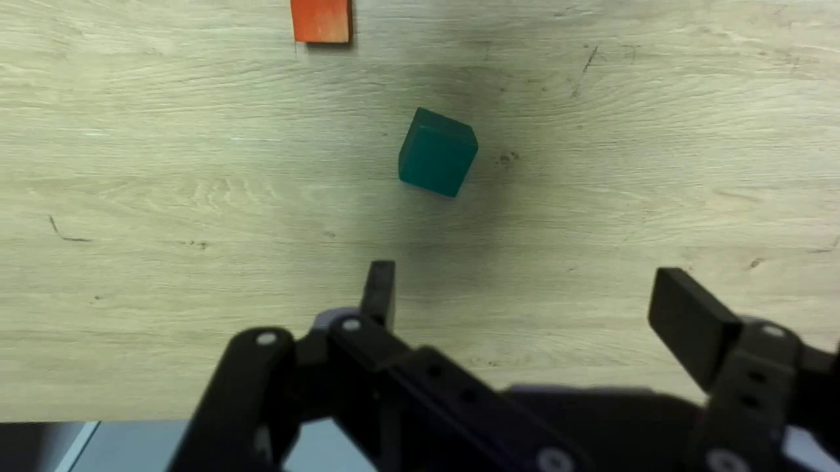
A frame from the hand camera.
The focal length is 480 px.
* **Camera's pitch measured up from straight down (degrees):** 31 deg
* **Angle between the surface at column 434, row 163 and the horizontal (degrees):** 5 deg
